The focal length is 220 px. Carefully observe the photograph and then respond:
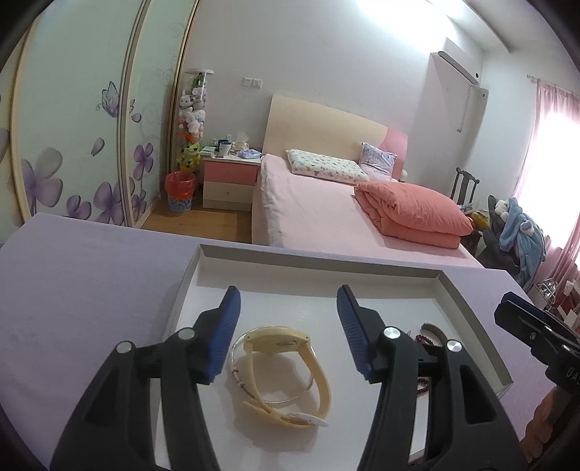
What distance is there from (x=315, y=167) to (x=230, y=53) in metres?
1.338

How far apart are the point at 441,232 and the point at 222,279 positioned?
1325 mm

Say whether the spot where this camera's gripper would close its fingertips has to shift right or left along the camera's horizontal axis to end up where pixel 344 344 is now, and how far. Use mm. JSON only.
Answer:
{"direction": "right", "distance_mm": 51}

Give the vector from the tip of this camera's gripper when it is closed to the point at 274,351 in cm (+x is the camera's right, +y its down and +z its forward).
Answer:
(-1.0, 4.7, 1.4)

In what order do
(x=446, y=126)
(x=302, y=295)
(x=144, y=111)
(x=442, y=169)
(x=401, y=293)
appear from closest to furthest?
1. (x=302, y=295)
2. (x=401, y=293)
3. (x=144, y=111)
4. (x=446, y=126)
5. (x=442, y=169)

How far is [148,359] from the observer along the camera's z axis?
0.061m

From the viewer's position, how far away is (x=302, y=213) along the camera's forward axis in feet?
3.678

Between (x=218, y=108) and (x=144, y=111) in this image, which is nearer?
(x=144, y=111)

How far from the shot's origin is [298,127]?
6.051 ft

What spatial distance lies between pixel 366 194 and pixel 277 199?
2.030ft

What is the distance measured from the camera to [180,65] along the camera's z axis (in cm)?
135.5

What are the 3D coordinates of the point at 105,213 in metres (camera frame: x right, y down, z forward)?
(-1.043, -0.132, 0.937)

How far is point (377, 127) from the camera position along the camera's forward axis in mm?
1923

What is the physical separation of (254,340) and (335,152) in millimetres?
2115

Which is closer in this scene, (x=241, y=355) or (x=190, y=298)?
(x=241, y=355)

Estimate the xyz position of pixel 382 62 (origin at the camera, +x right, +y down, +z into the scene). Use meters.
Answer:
(0.941, -1.763, 1.585)

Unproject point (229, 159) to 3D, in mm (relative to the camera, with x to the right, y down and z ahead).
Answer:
(-474, -610, 1641)

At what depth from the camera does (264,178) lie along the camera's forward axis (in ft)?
4.977

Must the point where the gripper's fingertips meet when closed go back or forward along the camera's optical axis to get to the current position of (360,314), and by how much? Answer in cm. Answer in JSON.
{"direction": "back", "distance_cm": 4.0}

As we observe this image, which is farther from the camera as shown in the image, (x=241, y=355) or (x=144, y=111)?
(x=144, y=111)

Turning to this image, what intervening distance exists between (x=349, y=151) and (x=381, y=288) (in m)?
2.026

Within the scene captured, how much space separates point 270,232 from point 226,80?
1561mm

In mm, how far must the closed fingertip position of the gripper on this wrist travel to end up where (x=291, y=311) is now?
88

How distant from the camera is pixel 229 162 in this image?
165.0cm

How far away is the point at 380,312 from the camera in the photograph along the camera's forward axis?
0.748ft

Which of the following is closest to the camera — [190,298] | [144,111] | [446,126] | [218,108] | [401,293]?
[190,298]

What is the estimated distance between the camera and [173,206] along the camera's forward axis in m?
1.638
